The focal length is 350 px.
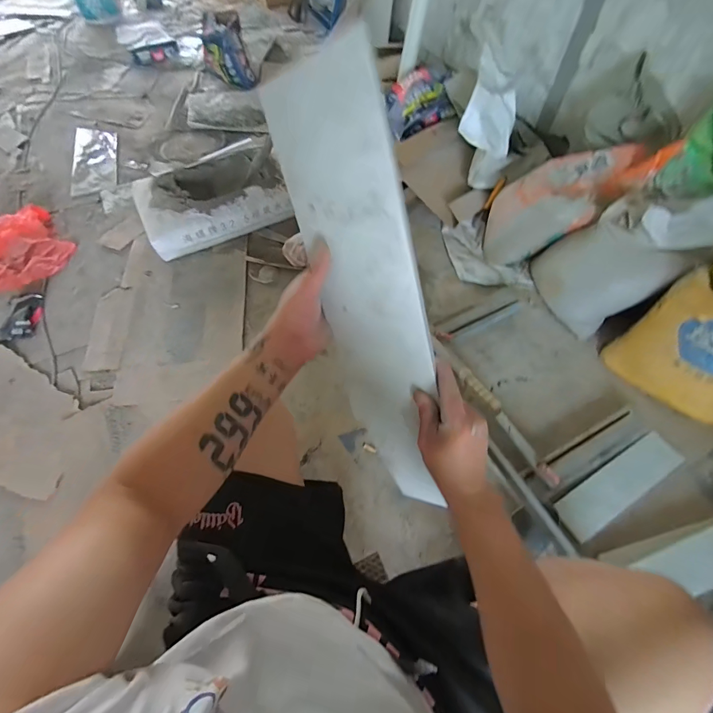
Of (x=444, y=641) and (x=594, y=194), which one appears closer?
(x=444, y=641)

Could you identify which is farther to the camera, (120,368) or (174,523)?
(120,368)

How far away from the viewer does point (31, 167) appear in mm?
1696

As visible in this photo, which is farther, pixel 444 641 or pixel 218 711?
pixel 444 641

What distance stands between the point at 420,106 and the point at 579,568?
1.731 metres

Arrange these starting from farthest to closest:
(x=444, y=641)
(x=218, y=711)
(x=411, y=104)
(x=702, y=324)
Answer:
(x=411, y=104), (x=702, y=324), (x=444, y=641), (x=218, y=711)

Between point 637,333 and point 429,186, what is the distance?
1.023 meters

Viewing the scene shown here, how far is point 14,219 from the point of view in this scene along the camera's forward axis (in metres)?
1.397

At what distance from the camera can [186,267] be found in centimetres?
135.6

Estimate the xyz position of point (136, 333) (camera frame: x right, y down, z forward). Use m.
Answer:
(-0.764, -0.079, 1.228)

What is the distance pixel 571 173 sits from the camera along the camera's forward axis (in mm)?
1133

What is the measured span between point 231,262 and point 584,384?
50.45 inches

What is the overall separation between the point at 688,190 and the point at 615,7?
0.605 metres

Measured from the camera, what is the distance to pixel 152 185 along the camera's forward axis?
136.6cm

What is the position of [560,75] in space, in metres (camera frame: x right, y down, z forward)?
(0.763, -1.050, 1.319)

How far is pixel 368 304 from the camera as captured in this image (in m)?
0.402

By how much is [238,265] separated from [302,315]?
1.049 meters

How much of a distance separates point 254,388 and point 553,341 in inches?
43.30

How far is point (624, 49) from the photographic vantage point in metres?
1.093

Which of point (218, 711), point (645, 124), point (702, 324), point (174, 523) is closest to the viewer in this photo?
point (218, 711)

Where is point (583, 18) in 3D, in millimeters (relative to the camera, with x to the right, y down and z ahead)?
(748, -1114, 1163)

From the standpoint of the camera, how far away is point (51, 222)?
4.792 ft

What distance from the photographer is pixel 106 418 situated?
1.100 m
